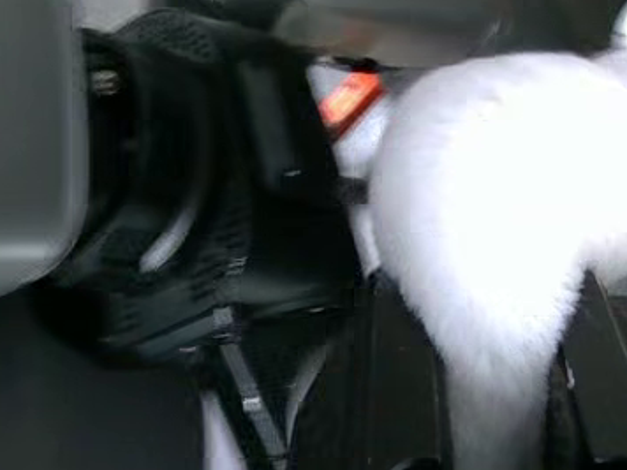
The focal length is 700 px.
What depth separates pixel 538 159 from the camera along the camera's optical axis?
74 millimetres

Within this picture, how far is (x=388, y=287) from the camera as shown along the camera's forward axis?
7.7 cm

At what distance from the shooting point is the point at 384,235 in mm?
78

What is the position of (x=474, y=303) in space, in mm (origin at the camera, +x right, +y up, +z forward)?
(17, -7, 71)

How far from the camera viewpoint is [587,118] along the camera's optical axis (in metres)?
0.077

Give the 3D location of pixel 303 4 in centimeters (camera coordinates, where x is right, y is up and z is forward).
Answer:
(-0.4, 10.3, 30.9)

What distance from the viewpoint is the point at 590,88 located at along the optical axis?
0.079 meters

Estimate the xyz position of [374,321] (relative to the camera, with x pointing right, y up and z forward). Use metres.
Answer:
(0.006, -0.009, 0.073)

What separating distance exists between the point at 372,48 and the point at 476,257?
30.7cm

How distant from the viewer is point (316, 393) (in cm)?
7.1

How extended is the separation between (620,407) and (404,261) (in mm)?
26

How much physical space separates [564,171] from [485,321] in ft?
0.064

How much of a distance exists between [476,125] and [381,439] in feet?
0.114

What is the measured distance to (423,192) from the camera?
0.075m

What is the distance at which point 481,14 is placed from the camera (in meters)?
0.384

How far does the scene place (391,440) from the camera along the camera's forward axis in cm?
6.3
